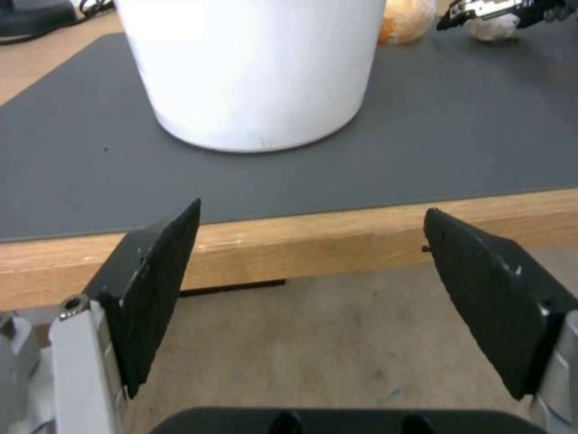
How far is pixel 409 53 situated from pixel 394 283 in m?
0.925

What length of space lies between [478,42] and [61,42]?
23.62 inches

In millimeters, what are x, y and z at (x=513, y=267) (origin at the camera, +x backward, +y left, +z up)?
(-82, -64, -11)

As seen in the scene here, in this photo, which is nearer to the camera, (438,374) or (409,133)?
(409,133)

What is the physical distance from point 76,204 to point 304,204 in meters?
0.139

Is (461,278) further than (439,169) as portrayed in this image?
No

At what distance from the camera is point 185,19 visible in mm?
154

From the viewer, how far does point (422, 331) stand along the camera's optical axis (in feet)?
3.360

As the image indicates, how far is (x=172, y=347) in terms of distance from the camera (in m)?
1.033

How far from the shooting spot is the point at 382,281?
1167mm

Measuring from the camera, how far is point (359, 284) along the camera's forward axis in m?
1.163

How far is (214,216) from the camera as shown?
0.169 meters

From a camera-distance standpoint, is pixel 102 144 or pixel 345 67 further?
pixel 102 144

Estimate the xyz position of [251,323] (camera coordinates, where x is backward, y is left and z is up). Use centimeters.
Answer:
(-107.5, 13.3, -29.0)

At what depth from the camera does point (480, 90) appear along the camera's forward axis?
0.272 metres

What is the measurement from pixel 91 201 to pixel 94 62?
24.9 centimetres

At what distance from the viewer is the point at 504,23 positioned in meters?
0.355
